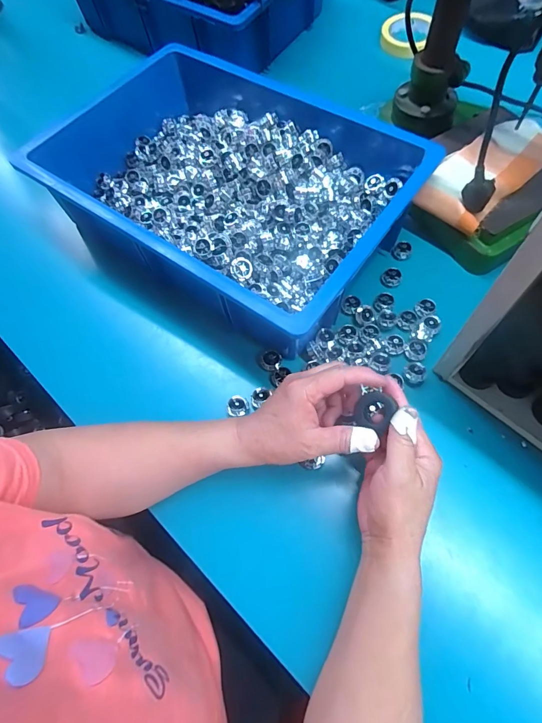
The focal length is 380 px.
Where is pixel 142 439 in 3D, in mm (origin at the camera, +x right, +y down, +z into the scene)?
(-124, 75, 374)

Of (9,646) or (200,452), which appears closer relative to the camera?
(9,646)

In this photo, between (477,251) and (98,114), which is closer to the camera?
(477,251)

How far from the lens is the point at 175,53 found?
1.890 feet

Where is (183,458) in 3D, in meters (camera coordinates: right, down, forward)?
(-0.081, 0.090, 0.357)

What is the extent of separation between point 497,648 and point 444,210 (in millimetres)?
466

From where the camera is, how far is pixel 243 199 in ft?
1.664

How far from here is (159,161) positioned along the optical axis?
1.862ft

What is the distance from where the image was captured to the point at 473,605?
35.8cm

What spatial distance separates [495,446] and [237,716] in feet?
1.386

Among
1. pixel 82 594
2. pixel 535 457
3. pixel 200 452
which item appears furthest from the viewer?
pixel 535 457

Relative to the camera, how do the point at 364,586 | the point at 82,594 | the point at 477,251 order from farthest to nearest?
the point at 477,251 > the point at 364,586 > the point at 82,594

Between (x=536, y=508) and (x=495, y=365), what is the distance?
0.485 feet

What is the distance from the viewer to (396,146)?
19.56 inches

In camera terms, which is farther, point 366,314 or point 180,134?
point 180,134

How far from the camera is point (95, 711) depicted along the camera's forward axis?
0.718 feet

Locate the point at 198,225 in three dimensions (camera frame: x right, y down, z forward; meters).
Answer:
(-0.100, -0.187, 0.529)

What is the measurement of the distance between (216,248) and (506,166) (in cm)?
38.5

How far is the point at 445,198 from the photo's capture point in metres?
0.475

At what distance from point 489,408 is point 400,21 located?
746 millimetres

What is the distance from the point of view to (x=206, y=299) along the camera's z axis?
1.579 ft

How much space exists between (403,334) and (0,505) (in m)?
0.420

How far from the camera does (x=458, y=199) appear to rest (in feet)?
1.543
